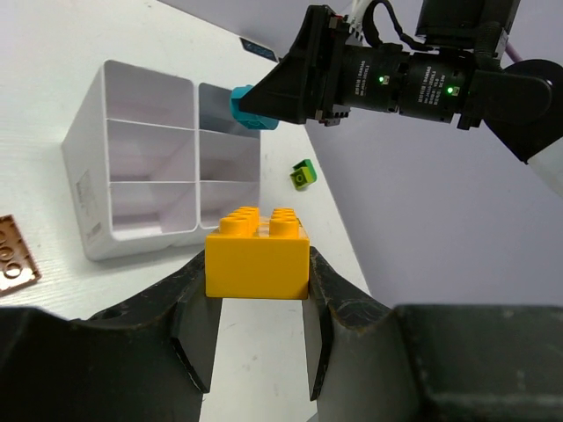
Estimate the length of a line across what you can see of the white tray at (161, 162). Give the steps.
True size ≈ 22.1 cm
Edges: (66, 166), (259, 134)
Size in the image = √((259 - 66)² + (166 - 134)²) = 196 px
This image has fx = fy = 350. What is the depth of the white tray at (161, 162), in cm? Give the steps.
Depth = focal length · true size / size in the image = 350 · 22.1 / 196 = 39.5 cm
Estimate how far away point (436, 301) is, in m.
0.661
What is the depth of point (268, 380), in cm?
44.8
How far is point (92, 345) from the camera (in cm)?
4.6
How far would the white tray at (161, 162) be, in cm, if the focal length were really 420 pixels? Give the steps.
Depth = focal length · true size / size in the image = 420 · 22.1 / 196 = 47.4 cm
